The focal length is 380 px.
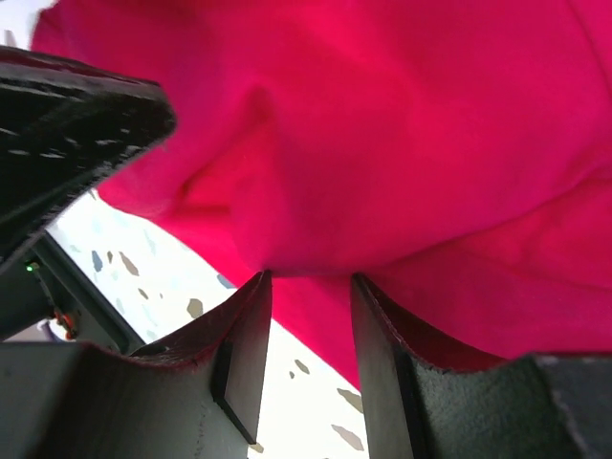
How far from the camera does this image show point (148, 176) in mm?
141

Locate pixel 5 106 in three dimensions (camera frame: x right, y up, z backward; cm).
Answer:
(-5.4, 2.2, -6.5)

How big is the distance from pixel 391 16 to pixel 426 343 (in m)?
0.081

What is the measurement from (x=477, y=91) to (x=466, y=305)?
68mm

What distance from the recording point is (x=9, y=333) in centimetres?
29.5

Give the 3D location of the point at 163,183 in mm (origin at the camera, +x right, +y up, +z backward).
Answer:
(-57, 20, -142)

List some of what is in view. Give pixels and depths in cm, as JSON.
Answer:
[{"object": "red cloth", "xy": [402, 124], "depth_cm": 10.7}]

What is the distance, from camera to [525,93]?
0.089 m

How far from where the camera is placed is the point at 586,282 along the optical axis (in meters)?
0.102

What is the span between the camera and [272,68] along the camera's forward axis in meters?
0.117

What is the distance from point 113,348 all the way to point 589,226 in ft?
1.071

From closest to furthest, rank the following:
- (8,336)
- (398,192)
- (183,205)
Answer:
(398,192)
(183,205)
(8,336)

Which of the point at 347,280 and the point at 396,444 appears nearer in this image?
the point at 396,444

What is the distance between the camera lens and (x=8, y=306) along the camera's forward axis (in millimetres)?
284

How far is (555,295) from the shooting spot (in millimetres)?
108

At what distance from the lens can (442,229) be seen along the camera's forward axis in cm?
11.2

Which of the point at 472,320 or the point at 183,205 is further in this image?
the point at 183,205

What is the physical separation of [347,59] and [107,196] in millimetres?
119
